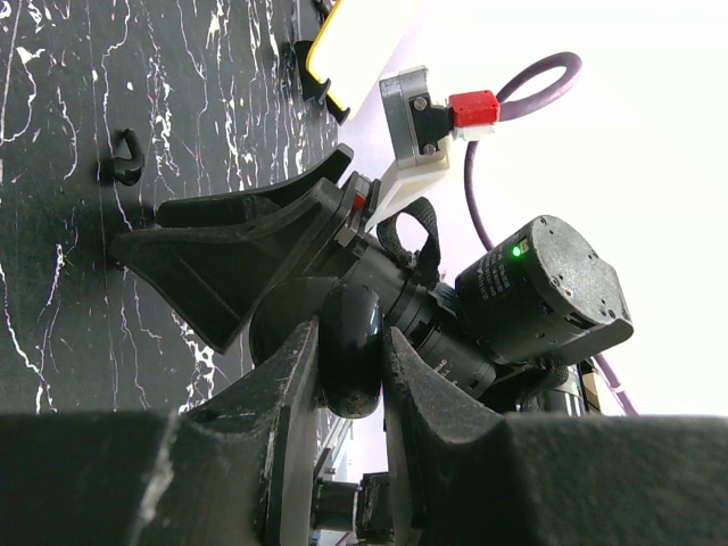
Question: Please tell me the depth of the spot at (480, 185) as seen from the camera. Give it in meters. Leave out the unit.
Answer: 0.793

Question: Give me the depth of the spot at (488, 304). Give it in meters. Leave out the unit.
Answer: 0.209

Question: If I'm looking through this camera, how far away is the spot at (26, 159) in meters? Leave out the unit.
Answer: 0.182

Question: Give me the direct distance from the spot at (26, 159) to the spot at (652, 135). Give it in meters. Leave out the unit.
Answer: 0.848

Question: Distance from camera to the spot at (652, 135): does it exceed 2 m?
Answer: No

